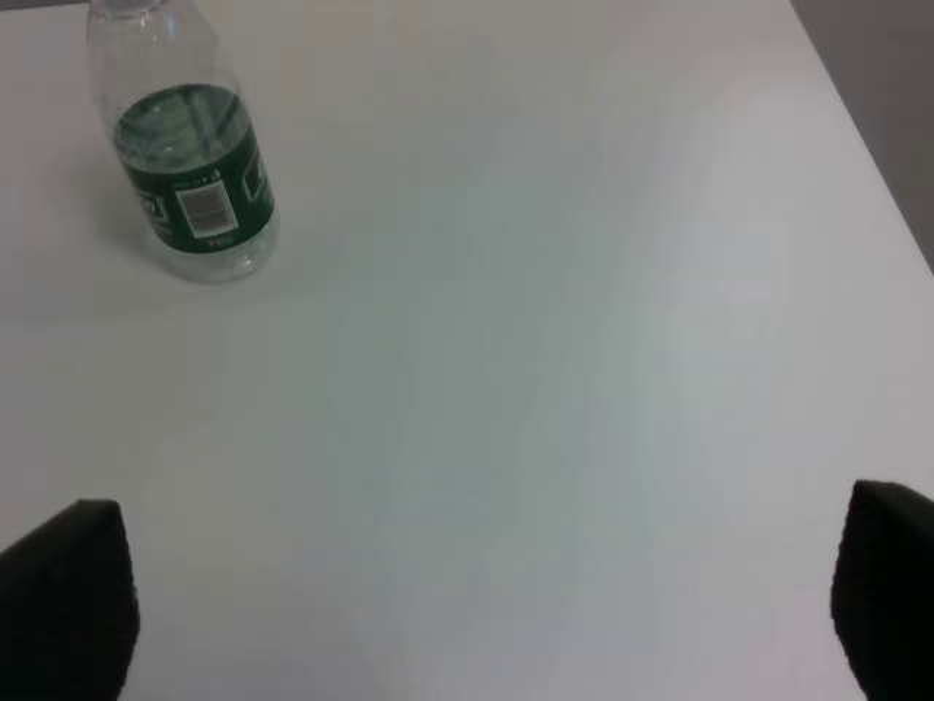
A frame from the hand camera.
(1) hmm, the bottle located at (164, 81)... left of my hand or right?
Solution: left
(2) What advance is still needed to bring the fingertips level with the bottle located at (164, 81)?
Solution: about 27.0 centimetres
